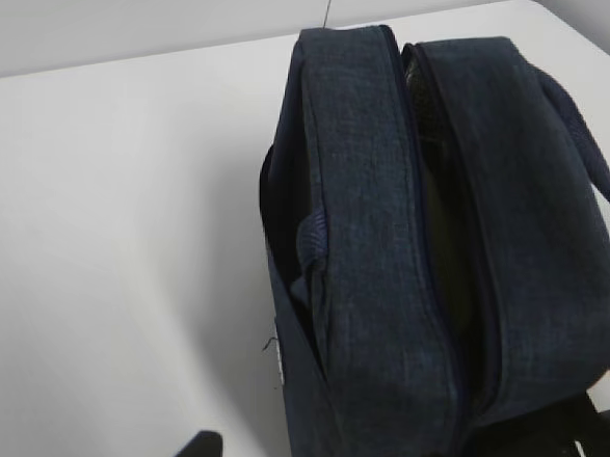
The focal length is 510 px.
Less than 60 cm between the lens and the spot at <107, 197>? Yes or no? yes
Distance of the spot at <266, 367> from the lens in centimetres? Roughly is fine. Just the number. 36
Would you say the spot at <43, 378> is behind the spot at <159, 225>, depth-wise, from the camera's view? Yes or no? no
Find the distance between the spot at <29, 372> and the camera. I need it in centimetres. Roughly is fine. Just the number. 33
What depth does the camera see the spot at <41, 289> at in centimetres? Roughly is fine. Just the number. 37
